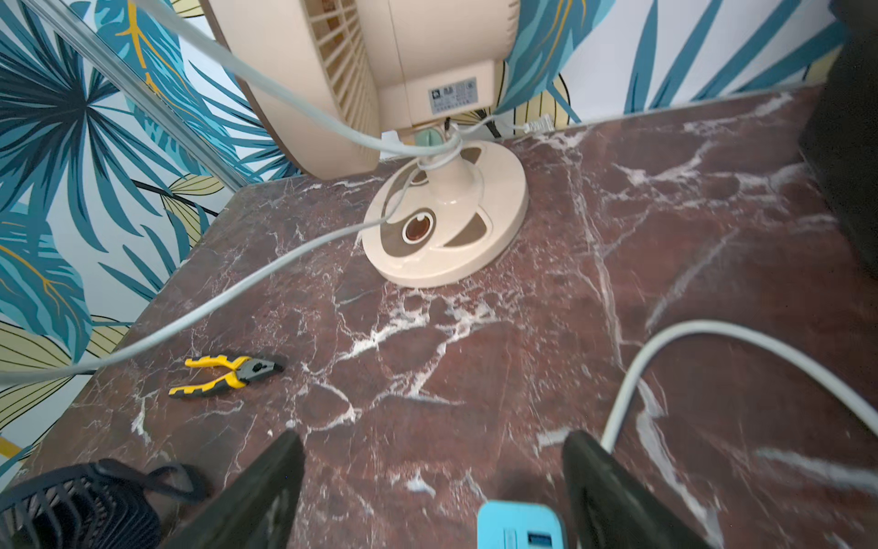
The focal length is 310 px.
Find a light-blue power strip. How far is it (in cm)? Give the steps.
Position in the image: (516, 524)
Endpoints: (477, 524), (562, 524)
Size in the image = 562 - 477 = 85 px
Actual size ≈ 4.9 cm
Distance from the camera = focal length · actual size / size in the image = 310 · 4.9 / 85 = 17.9 cm
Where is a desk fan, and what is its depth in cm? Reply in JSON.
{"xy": [391, 63], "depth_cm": 23.2}
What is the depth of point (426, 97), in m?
0.27
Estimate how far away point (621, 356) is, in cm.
23.4
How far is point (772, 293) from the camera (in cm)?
21.8
